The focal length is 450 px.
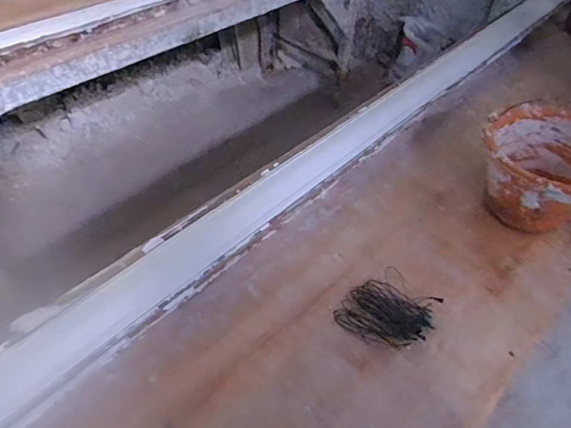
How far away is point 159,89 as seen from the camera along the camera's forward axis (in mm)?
2612

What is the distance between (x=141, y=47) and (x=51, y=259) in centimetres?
132.9

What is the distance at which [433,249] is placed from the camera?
0.841 meters

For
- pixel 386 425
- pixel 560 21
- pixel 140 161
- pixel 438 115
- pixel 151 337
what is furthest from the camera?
pixel 140 161

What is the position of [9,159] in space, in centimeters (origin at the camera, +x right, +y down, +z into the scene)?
(-131.0, -26.1, 213.9)

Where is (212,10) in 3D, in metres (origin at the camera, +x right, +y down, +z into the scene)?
(-0.261, -0.730, 1.600)

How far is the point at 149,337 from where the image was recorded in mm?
692

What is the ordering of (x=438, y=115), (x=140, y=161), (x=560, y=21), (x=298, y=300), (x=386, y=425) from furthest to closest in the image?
1. (x=140, y=161)
2. (x=560, y=21)
3. (x=438, y=115)
4. (x=298, y=300)
5. (x=386, y=425)

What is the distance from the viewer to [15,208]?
2154mm

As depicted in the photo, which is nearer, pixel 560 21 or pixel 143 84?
pixel 560 21

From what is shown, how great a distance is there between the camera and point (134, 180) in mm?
2435

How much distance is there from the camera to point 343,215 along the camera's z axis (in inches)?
35.05

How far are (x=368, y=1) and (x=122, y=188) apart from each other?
68.59 inches

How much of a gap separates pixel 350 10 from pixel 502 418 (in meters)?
1.853

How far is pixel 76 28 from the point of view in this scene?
1346mm

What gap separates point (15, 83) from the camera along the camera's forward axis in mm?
1236

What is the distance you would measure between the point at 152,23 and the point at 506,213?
49.12 inches

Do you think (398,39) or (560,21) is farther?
(398,39)

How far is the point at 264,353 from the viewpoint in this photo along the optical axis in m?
0.697

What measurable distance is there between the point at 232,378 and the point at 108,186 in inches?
76.82

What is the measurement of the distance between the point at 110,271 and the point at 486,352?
0.645m

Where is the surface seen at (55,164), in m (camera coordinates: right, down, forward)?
(-1.144, -0.246, 2.234)

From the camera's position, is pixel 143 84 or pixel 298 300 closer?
pixel 298 300
